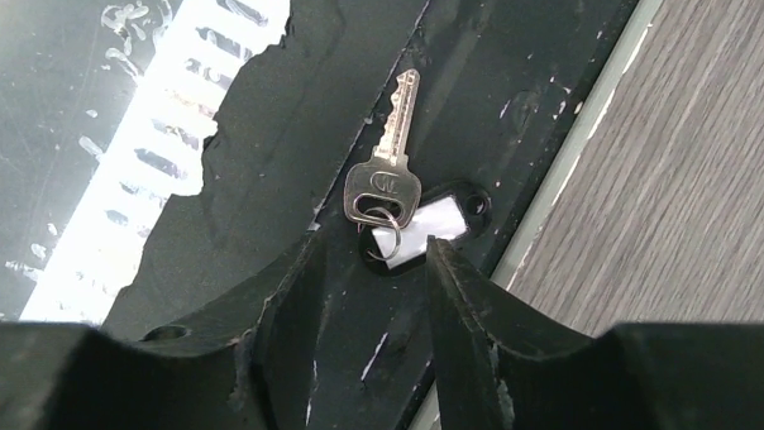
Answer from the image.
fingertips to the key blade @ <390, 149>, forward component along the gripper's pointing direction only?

32 millimetres

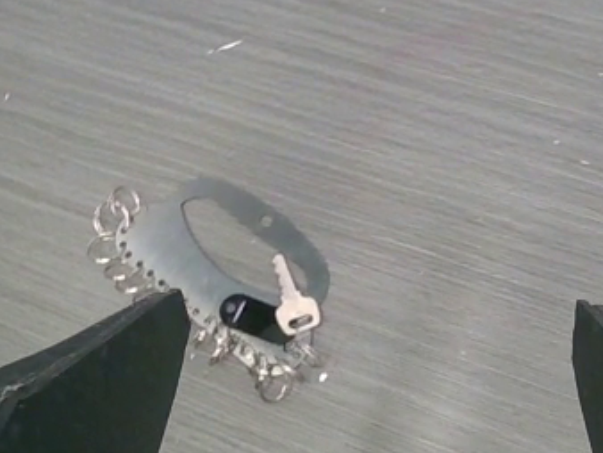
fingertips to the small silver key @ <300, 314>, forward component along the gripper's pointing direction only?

147 millimetres

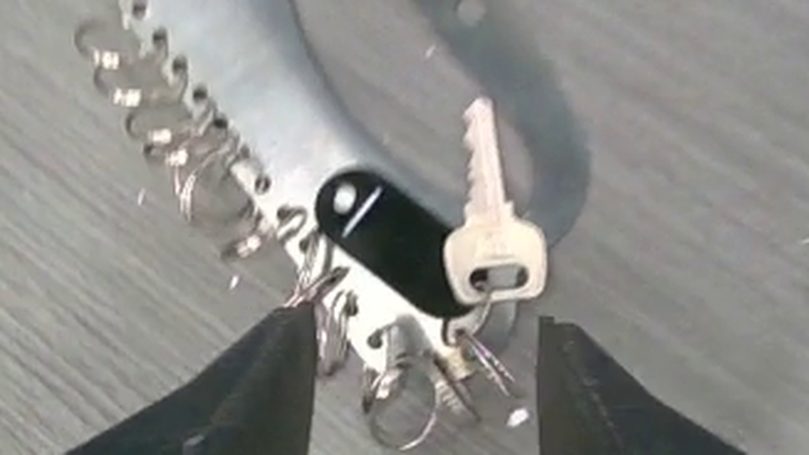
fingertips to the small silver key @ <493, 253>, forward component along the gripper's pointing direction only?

67 millimetres

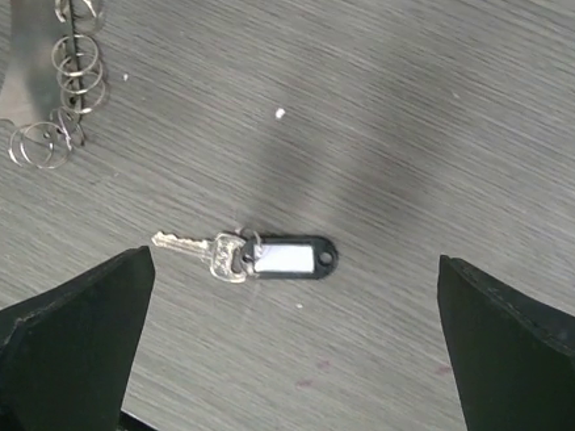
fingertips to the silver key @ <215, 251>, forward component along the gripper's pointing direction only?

68 millimetres

